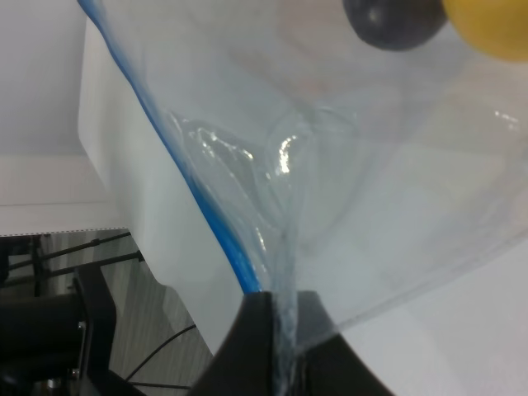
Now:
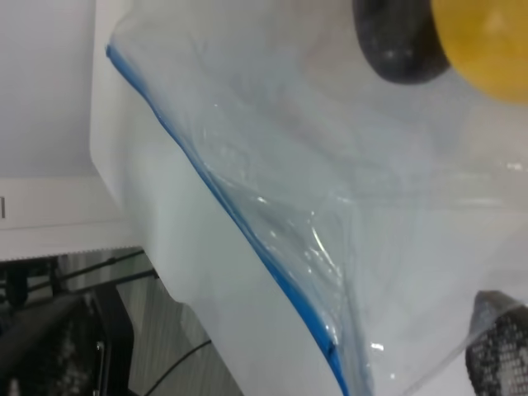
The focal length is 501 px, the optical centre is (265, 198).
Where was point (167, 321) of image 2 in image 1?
[150, 305]
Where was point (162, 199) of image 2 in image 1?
[150, 181]
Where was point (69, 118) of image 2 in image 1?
[58, 95]
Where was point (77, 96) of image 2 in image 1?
[67, 74]
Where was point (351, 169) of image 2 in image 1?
[343, 158]
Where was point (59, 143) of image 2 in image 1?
[47, 121]
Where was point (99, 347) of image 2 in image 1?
[81, 327]
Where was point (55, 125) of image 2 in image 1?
[43, 102]
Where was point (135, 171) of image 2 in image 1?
[124, 152]
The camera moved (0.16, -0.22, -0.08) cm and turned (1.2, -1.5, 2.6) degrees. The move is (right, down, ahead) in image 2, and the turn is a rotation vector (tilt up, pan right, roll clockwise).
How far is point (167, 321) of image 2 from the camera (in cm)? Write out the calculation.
In image 1: (150, 305)
Lens distortion: small
With the camera's turn undone = (150, 305) rotated by (-1.2, 1.5, -2.6) degrees = (168, 320)
Shift in x = 168 − 167 = 1 px, too small to triangulate
Depth ≈ 201.9 cm
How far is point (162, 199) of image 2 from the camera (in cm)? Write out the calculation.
In image 1: (150, 181)
Lens distortion: small
With the camera's turn undone = (150, 181) rotated by (-1.2, 1.5, -2.6) degrees = (163, 196)
Shift in y = 196 − 199 = -3 px, too small to triangulate
Depth ≈ 55.7 cm
